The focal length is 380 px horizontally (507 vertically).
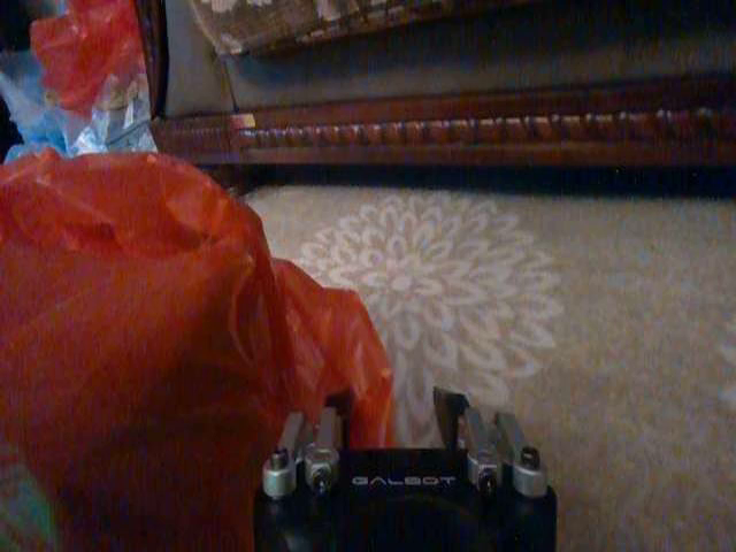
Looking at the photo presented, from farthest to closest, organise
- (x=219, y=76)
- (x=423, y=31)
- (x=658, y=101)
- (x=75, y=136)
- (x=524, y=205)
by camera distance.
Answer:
(x=75, y=136) → (x=219, y=76) → (x=524, y=205) → (x=423, y=31) → (x=658, y=101)

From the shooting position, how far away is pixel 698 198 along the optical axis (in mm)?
561

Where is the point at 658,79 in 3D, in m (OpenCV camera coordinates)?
(0.364, -0.193, 0.470)

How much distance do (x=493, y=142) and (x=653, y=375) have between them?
0.320 m

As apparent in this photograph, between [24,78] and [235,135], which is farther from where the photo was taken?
[24,78]

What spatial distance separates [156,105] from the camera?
0.841 metres

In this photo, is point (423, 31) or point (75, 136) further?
point (75, 136)

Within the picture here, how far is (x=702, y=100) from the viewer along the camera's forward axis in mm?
458

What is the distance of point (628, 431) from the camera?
364 mm

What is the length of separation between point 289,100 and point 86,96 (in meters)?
0.584

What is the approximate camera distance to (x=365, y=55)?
2.006 feet

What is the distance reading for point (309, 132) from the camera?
0.710 metres

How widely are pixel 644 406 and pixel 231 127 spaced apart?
2.547 feet

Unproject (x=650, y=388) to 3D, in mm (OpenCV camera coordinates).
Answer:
(292, 83, 388)

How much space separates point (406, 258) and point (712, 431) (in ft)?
1.326

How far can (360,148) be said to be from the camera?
680 mm

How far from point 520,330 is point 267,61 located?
56.4 centimetres

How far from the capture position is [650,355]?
0.411m

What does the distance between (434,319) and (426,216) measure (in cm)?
21.7

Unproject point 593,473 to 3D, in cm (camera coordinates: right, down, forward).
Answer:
(20.8, 13.3, 34.6)

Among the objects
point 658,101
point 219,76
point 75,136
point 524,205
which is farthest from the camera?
point 75,136

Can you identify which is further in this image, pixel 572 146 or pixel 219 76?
pixel 219 76

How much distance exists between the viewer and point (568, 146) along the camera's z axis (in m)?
0.535
